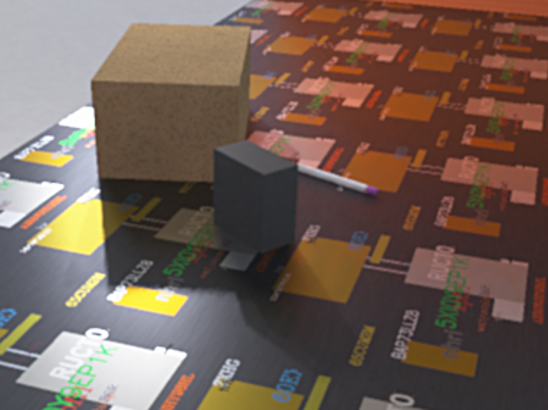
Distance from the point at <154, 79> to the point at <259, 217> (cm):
22
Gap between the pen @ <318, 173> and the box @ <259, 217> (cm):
12
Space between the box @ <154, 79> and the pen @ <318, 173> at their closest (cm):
6
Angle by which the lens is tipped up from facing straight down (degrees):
65
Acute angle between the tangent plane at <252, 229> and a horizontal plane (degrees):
90
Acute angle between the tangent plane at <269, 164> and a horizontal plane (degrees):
1
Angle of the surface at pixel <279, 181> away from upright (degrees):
0
